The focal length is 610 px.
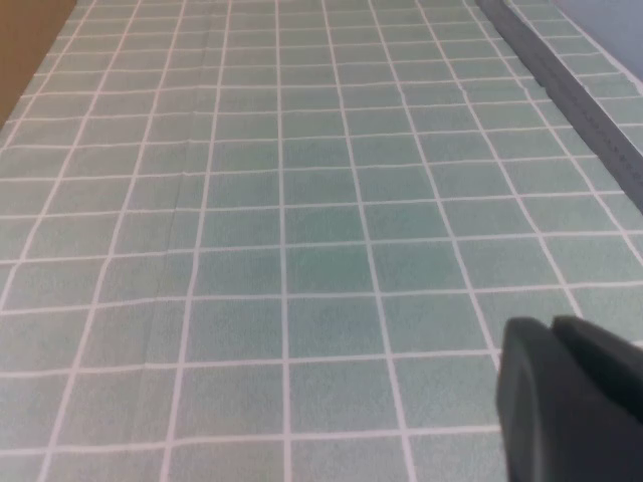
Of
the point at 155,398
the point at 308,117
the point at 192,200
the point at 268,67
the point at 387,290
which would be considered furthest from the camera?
the point at 268,67

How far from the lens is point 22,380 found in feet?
0.885

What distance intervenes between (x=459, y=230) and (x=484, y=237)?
0.014 meters

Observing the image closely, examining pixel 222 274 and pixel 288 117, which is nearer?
pixel 222 274

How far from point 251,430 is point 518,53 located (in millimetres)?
417

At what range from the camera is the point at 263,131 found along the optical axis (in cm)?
43.3

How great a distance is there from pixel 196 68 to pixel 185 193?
0.181 m

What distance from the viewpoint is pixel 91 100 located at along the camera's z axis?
47.2cm

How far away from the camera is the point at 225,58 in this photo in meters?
0.529

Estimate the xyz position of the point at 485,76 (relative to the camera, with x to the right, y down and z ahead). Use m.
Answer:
(0.139, -0.139, 0.494)

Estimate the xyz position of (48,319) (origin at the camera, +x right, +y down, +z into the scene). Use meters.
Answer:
(-0.128, 0.035, 0.297)

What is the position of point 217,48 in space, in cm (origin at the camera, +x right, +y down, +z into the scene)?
(-8.6, -17.8, 54.5)

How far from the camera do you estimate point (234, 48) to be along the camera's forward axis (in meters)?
0.544

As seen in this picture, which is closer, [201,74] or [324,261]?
[324,261]

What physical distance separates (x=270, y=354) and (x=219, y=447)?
0.050 metres

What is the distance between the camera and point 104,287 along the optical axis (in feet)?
1.028

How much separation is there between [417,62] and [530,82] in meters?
0.093

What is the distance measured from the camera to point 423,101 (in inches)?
18.24

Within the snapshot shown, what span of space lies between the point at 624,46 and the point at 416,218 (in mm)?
345

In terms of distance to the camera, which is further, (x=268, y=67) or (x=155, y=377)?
(x=268, y=67)

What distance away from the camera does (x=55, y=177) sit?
15.44 inches

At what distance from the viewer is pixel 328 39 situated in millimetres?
556

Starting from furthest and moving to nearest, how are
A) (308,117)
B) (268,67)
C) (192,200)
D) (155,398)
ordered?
(268,67), (308,117), (192,200), (155,398)
